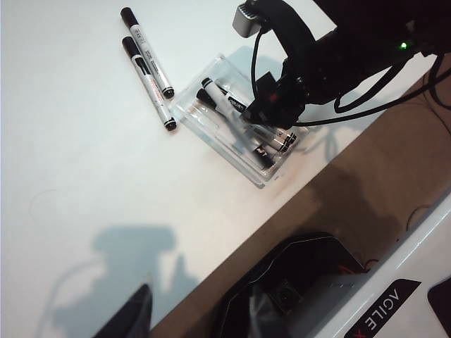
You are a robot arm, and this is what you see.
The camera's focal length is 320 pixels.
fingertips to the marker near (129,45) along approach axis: 16 in.
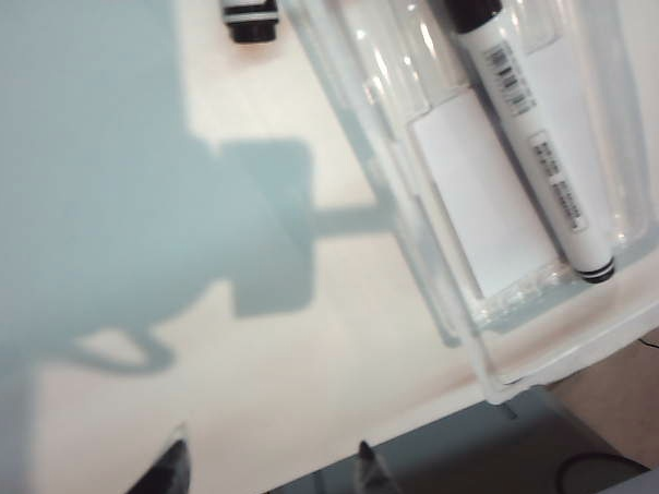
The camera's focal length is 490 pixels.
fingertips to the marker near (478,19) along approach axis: 4 in.
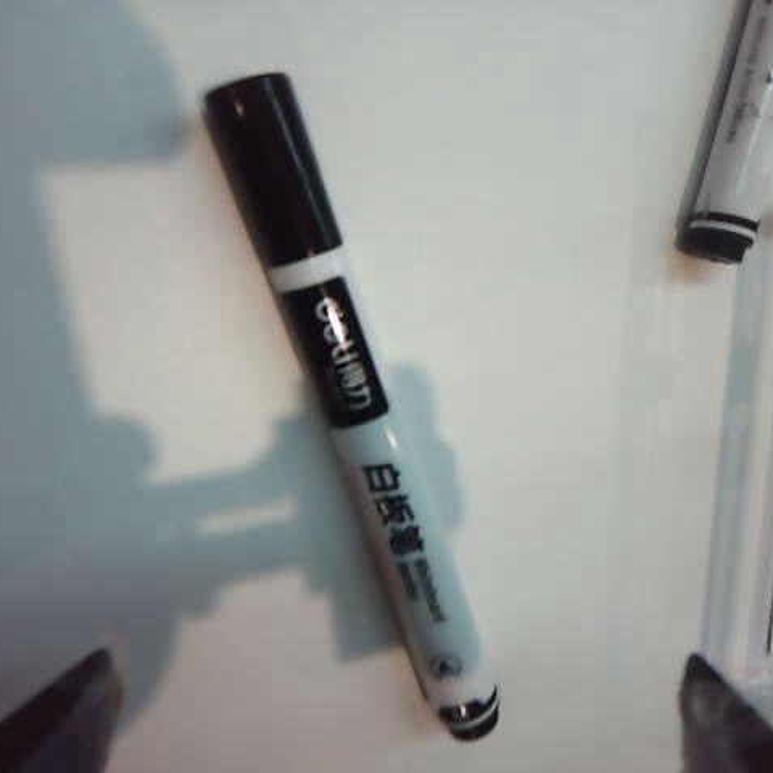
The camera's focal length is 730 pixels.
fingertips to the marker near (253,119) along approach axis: 3 in.
